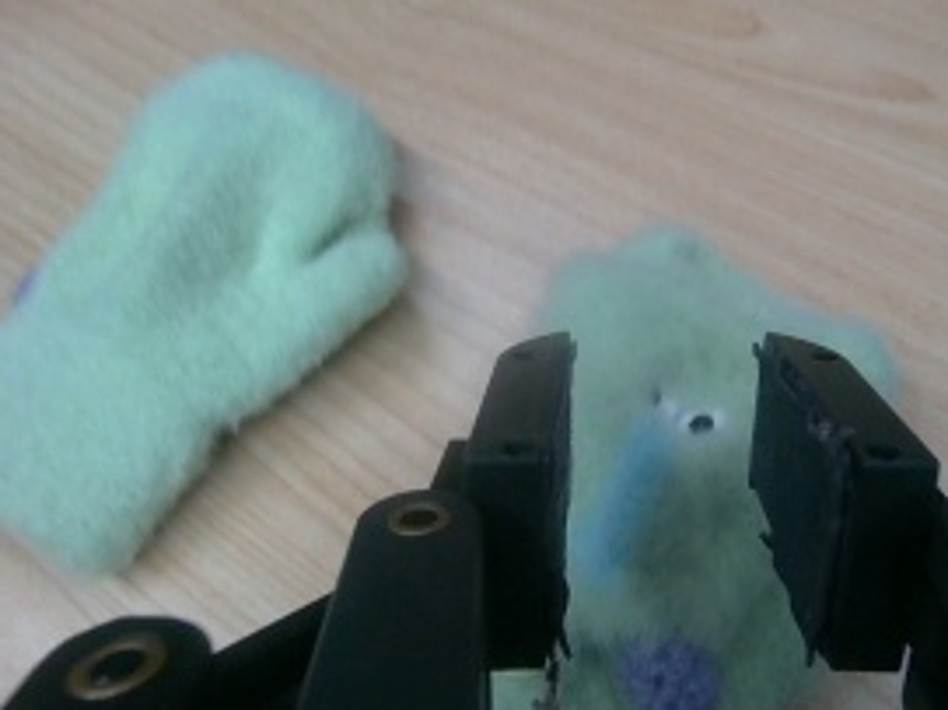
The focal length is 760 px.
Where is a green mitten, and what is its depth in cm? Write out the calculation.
Pixel: (229, 264)
Edge pixels: (17, 533), (344, 100)
Apparent size = √((344 − 17)² + (533 − 100)²) = 543 px
Physical size ≈ 10.8 cm
Depth = focal length × physical size ÷ apparent size = 760 × 10.8 ÷ 543 = 15.1 cm
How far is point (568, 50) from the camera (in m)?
0.21
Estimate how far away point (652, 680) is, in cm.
10.2
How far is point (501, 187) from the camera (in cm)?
19.1
